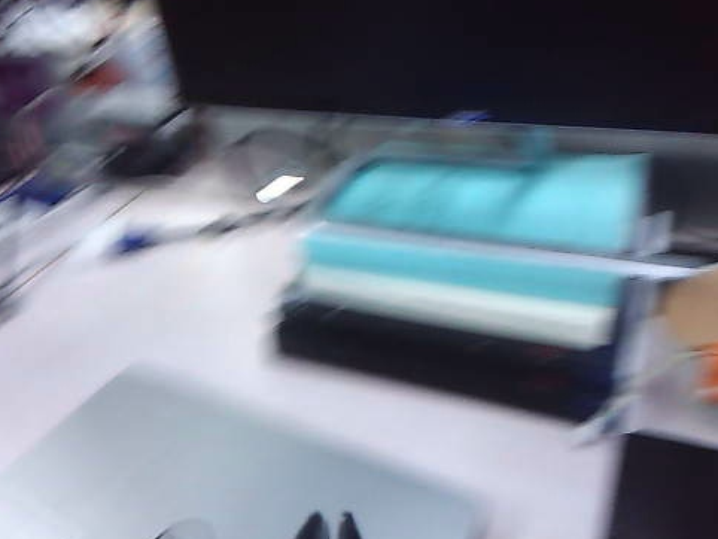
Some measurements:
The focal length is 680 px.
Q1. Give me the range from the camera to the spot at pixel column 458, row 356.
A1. 51.3 cm, roughly.

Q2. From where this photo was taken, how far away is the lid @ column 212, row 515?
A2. Depth: 45.2 cm.

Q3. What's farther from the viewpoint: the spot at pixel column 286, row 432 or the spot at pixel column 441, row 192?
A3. The farther one is the spot at pixel column 441, row 192.

